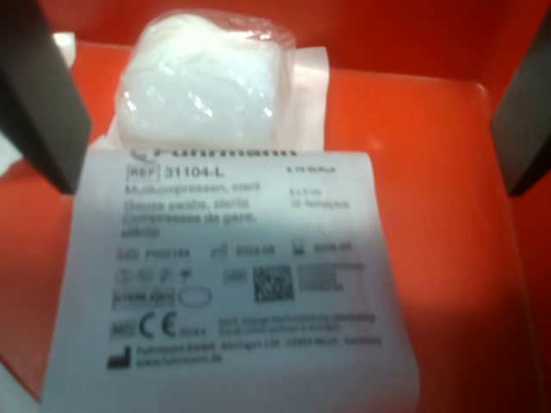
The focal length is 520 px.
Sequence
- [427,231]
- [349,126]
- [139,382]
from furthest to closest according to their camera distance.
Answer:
1. [349,126]
2. [427,231]
3. [139,382]

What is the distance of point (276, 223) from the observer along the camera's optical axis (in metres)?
0.120

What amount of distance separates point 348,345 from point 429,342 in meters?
0.042

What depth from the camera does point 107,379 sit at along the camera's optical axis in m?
0.097

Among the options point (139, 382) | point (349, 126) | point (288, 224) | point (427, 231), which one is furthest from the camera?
point (349, 126)

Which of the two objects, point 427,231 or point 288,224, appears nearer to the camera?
point 288,224

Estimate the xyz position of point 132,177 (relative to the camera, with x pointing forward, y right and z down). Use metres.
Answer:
(0.124, -0.034, -0.005)

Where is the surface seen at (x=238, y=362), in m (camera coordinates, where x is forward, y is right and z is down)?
(0.101, -0.007, 0.031)

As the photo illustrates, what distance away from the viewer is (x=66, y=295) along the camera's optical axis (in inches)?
4.20

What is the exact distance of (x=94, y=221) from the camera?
4.59 inches

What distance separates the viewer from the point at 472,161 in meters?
0.177

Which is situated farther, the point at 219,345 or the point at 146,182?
the point at 146,182

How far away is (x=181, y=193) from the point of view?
0.402 ft

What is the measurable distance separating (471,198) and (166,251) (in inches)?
4.02

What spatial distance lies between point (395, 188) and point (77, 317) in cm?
10.4

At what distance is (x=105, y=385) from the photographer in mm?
97

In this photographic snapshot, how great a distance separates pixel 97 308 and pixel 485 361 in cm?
9.6

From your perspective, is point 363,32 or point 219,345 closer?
point 219,345

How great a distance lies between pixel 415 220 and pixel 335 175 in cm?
4.4

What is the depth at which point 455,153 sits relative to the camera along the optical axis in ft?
0.587

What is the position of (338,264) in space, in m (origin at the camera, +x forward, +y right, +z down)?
(0.116, 0.014, 0.014)

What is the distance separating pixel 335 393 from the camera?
102 mm

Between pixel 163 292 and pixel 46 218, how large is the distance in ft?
0.215
